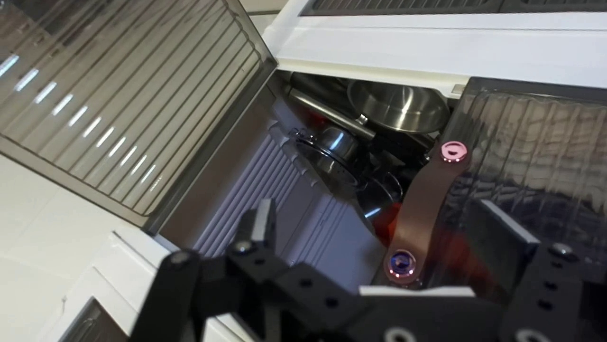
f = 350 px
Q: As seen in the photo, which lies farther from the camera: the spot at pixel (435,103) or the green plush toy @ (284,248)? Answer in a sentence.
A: I don't see the green plush toy anywhere in the frame.
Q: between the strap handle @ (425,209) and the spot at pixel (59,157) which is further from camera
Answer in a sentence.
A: The spot at pixel (59,157) lies farther out.
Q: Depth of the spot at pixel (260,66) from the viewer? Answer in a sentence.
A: I'd say 36 cm.
